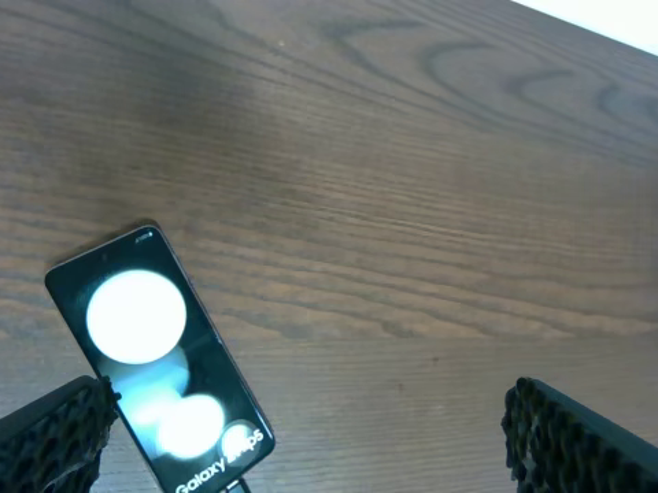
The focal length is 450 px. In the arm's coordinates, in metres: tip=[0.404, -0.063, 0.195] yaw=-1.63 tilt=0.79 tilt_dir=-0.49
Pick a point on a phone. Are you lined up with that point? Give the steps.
Phone: pixel (129, 303)
Where the gripper would land if lowered straight down: (180, 373)
Offset right in the picture: about -0.032 m
Offset up in the picture: about 0.040 m
Picture right, in the arm's axes = (cos(yaw), sin(yaw)) = (cos(-1.63), sin(-1.63)) = (-0.059, -0.998)
Picture up, in the arm's axes = (-sin(yaw), cos(yaw)) = (0.998, -0.059)
Move = offset right * picture right + offset up * picture up = -0.032 * (-0.059, -0.998) + 0.040 * (0.998, -0.059) = (0.042, 0.030) m
New position = tip + move = (0.404, -0.063) + (0.042, 0.030) = (0.446, -0.033) m
Length of the move = sqrt(0.042^2 + 0.030^2) = 0.052 m
Lined up (within 0.02 m)? 0.052 >= 0.02, so no
